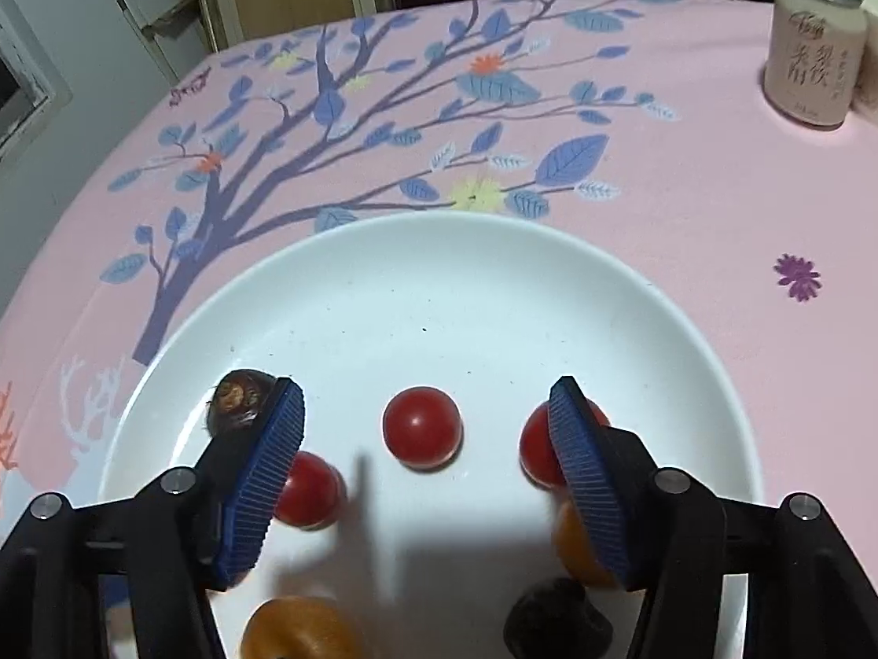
Which way, rightward or leftward in the camera's view, must the tomato near (x=423, y=428) be slid to knock into the dark fruit near (x=555, y=624)?
(a) leftward
(b) rightward
(b) rightward
Dragging both straight at the camera, does the tomato near (x=423, y=428) reach it after the dark fruit near (x=555, y=624)?
(a) no
(b) yes
(b) yes
First claim: the dark fruit near (x=555, y=624) is closer to the camera than the tomato near (x=423, y=428). Second claim: the tomato near (x=423, y=428) is closer to the camera than the dark fruit near (x=555, y=624). Which should be rejected, the second claim or the first claim?
(a) the second claim
(b) the first claim
(a) the second claim
If a robot correctly reported which side of the tomato near (x=423, y=428) the dark fruit near (x=555, y=624) is on, what did it report, right or left?
(a) right
(b) left
(a) right
